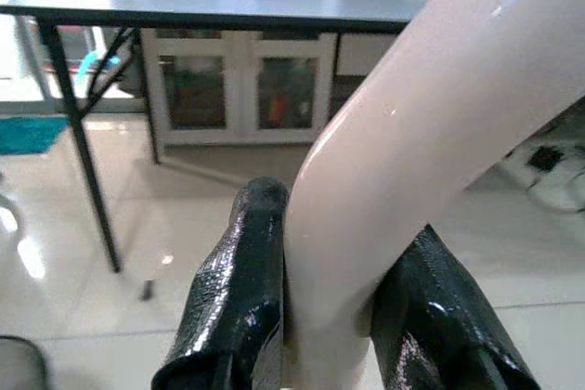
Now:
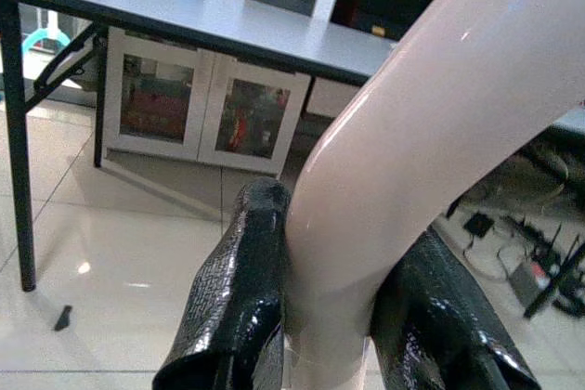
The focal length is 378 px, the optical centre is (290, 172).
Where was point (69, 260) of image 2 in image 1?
[146, 244]
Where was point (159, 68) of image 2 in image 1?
[193, 63]
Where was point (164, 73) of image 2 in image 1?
[199, 67]
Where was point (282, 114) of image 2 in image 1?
[315, 83]
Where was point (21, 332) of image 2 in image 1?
[119, 306]
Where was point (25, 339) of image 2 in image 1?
[123, 311]
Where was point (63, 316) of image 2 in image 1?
[147, 289]
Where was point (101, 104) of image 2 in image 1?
[149, 106]
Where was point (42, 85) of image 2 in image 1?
[93, 95]
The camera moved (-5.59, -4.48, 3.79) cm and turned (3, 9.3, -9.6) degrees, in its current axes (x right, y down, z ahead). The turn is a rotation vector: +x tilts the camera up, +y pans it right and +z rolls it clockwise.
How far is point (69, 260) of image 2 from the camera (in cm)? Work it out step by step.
In image 1: (146, 244)
Lens distortion: small
With the camera's turn undone = (146, 244) rotated by (-3, -9.3, 9.6) degrees = (56, 239)
Shift in y = 239 - 260 = -21 px
Pixels from centre = 239 - 172 = 67 px
Depth = (focal length * move down - pixels from centre * move ahead) / shift = (378 * (-4.48) - 67 * 3.79) / (-21) = (-1693.44 - 253.93) / (-21) = -1947.37 / (-21) = 92.7 cm
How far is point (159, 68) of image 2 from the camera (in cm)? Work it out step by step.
In image 1: (193, 63)
Lens distortion: small
With the camera's turn undone = (193, 63) rotated by (-3, -9.3, 9.6) degrees = (146, 59)
Shift in x = 146 - 159 = -13 px
Pixels from centre = 146 - 290 = -144 px
Depth = (focal length * move right - pixels from centre * move ahead) / shift = (378 * (-5.59) - (-144) * 3.79) / (-13) = (-2113.02 - (-545.76)) / (-13) = -1567.26 / (-13) = 120.6 cm
